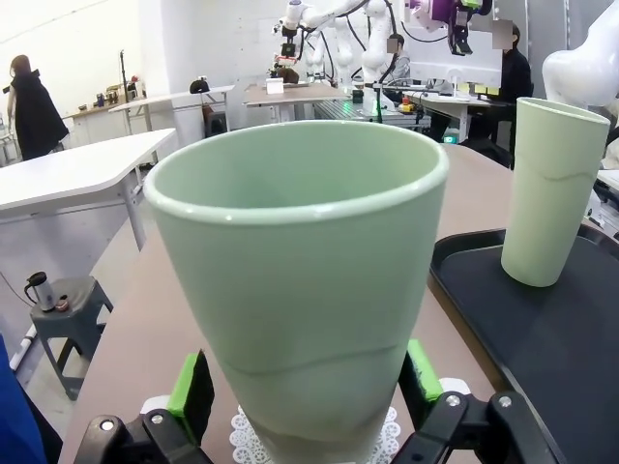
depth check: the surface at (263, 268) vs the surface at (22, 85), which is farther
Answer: The surface at (22, 85).
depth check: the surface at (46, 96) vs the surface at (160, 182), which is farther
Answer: The surface at (46, 96).
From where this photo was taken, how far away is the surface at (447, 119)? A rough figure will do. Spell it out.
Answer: Two hundred twenty-five centimetres.
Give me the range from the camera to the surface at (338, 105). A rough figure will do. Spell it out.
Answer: Two hundred fourteen centimetres.
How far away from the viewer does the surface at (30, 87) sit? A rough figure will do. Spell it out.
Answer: Two hundred forty-five centimetres.
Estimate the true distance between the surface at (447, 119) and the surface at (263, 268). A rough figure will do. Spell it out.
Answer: Two hundred fifty-six centimetres.
